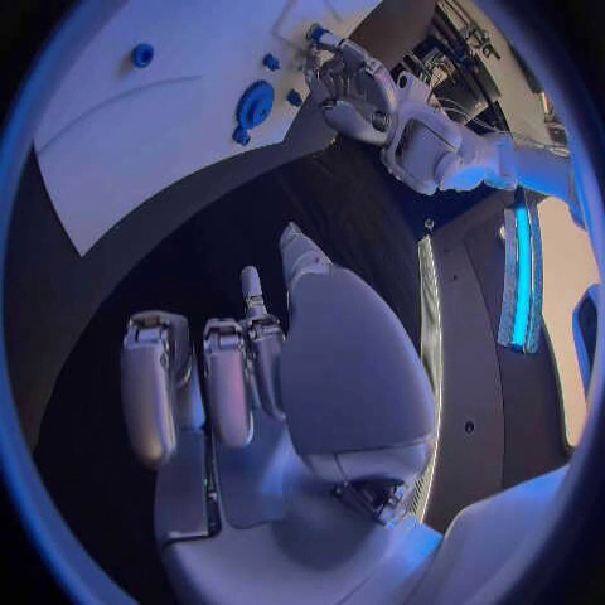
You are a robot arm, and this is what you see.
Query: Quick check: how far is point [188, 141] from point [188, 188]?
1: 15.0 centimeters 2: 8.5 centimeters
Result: 2: 8.5 centimeters
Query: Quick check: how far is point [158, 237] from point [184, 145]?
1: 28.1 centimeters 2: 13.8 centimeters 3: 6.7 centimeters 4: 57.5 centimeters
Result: 2: 13.8 centimeters
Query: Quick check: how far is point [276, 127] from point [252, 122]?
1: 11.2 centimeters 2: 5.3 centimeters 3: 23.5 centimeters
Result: 1: 11.2 centimeters
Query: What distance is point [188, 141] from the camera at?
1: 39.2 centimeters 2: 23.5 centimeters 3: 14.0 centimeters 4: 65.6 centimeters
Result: 3: 14.0 centimeters
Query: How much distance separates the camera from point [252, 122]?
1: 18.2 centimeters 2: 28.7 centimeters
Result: 1: 18.2 centimeters
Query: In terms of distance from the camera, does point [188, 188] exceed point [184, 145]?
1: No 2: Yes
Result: 2: Yes
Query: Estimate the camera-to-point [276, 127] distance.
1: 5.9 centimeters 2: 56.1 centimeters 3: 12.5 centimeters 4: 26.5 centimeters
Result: 4: 26.5 centimeters
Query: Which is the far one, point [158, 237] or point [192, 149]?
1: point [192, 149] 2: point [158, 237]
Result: 2: point [158, 237]
